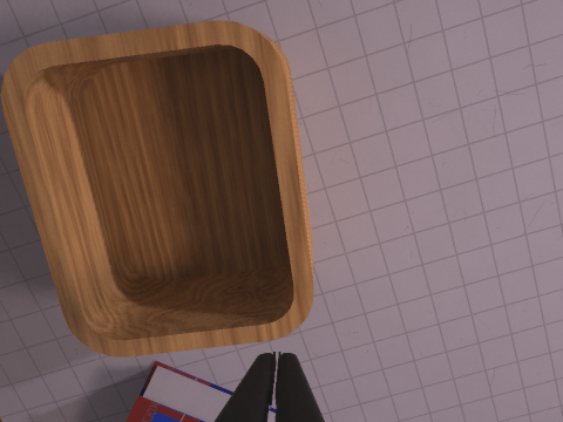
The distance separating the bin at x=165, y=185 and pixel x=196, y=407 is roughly 10.3 centimetres.
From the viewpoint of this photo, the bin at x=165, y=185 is 22.2 centimetres away.
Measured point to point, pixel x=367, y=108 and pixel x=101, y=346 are 13.9 centimetres apart.
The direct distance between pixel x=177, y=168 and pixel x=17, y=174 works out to 7.1 centimetres.
